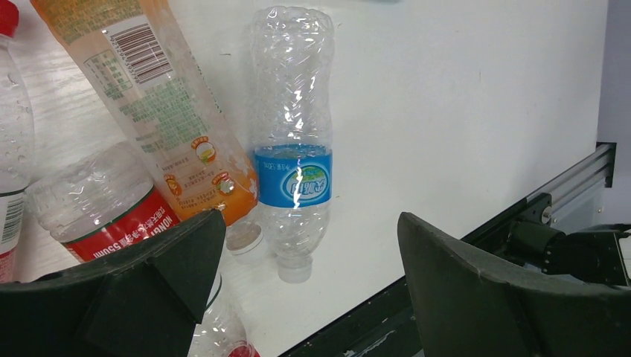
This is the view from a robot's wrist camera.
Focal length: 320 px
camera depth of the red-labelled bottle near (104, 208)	193 mm
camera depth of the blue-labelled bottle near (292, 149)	273 mm
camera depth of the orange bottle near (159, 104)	190 mm
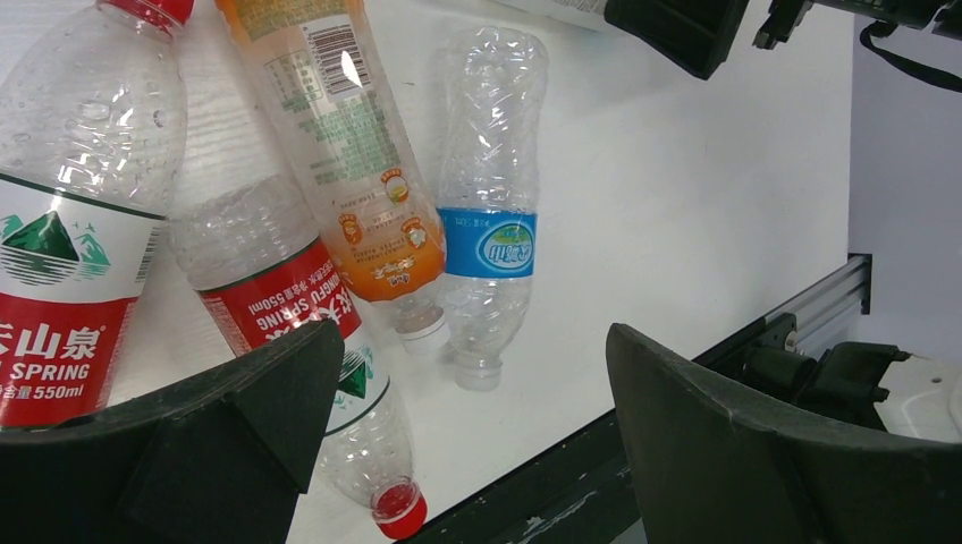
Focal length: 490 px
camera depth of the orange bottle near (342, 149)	235 mm
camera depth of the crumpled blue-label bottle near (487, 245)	290 mm
